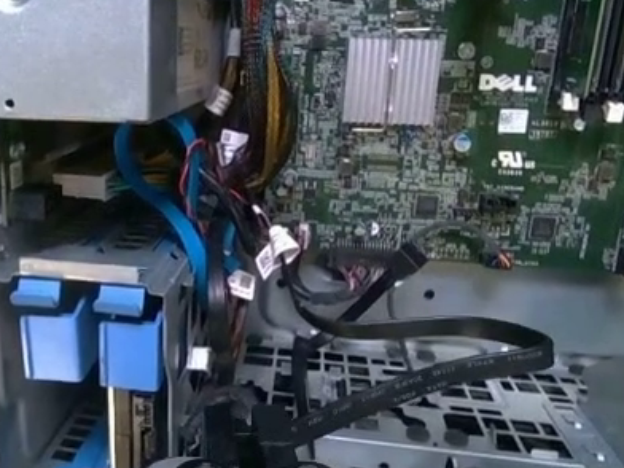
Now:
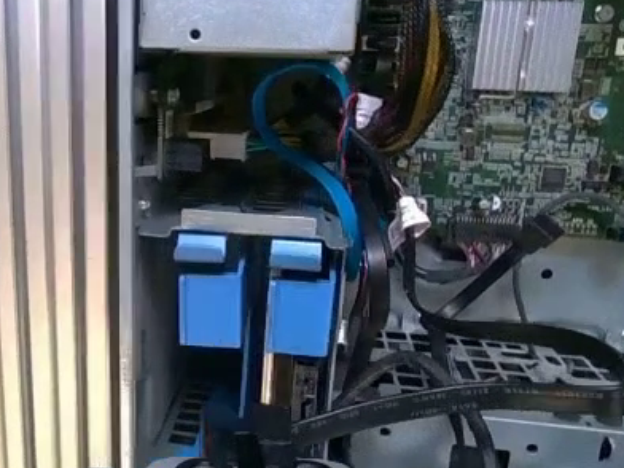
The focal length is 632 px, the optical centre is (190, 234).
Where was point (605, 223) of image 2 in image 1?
[477, 248]
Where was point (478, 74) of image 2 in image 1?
[349, 107]
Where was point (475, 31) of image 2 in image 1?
[345, 66]
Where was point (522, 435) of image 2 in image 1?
[376, 454]
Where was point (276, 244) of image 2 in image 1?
[103, 289]
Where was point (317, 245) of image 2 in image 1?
[140, 291]
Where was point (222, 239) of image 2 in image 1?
[56, 284]
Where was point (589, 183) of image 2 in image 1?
[460, 211]
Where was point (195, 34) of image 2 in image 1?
[9, 103]
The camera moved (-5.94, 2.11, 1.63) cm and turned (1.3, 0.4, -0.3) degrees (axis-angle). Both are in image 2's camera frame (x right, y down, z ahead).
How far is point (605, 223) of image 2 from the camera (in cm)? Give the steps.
In image 1: (477, 248)
Lens distortion: small
Without the rotation = (477, 248) rotated by (-1.3, -0.4, 0.3) degrees = (472, 264)
Disparity in x = 472 − 605 = -133 px
Pixels from centre = 472 − 190 = 282 px
Depth = (focal length × move right − pixels from centre × move ahead) / disparity = (632 × (-5.94) − 282 × 1.63) / (-133) = (-3754.08 − 459.66) / (-133) = -4213.74 / (-133) = 31.7 cm
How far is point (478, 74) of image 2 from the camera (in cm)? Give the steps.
In image 1: (349, 107)
Lens distortion: small
Without the rotation = (349, 107) rotated by (-1.3, -0.4, 0.3) degrees = (344, 123)
Disparity in x = 344 − 478 = -134 px
Pixels from centre = 344 − 190 = 154 px
Depth = (focal length × move right − pixels from centre × move ahead) / disparity = (632 × (-5.94) − 154 × 1.63) / (-134) = (-3754.08 − 251.02) / (-134) = -4005.1 / (-134) = 29.9 cm
